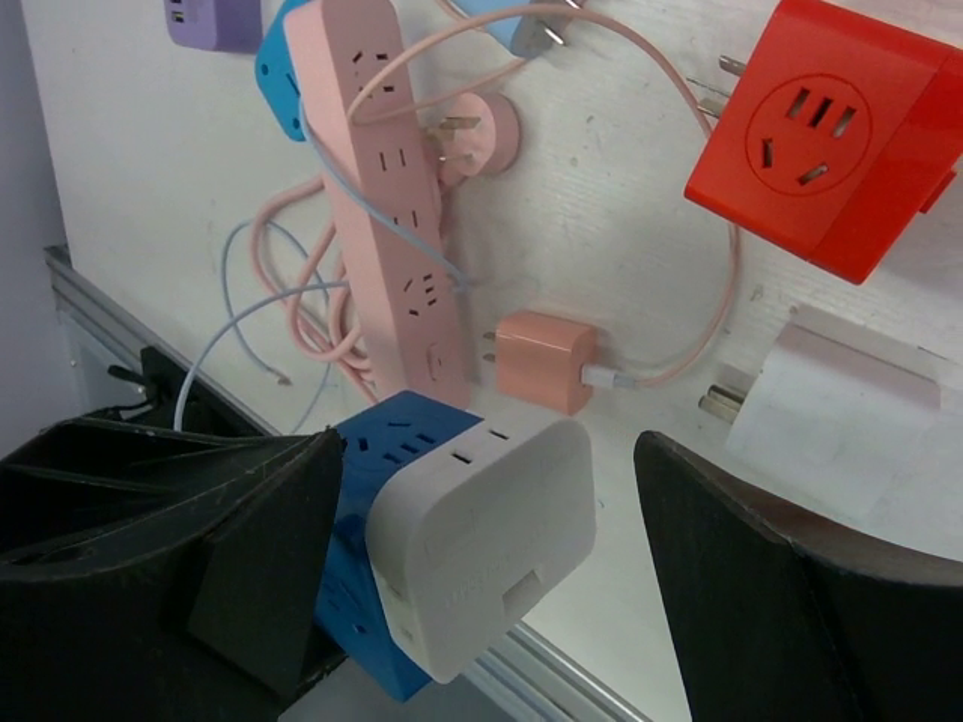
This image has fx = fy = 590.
How distant is the white adapter at x=476, y=530 from the gripper fingertips?
A) 1.1 cm B) 2.2 cm C) 8.8 cm D) 4.4 cm

B

